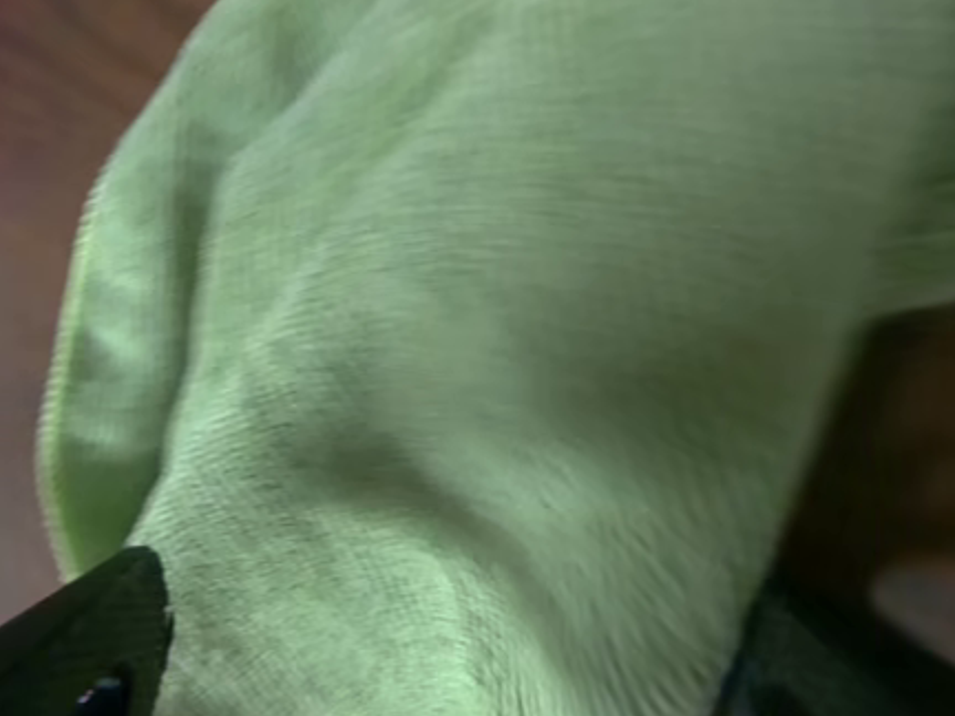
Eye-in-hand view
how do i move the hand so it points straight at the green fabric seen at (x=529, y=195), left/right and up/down The offset is 0.011 m to the right and 0.052 m up.
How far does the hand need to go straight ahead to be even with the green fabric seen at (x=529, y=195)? 0.010 m.
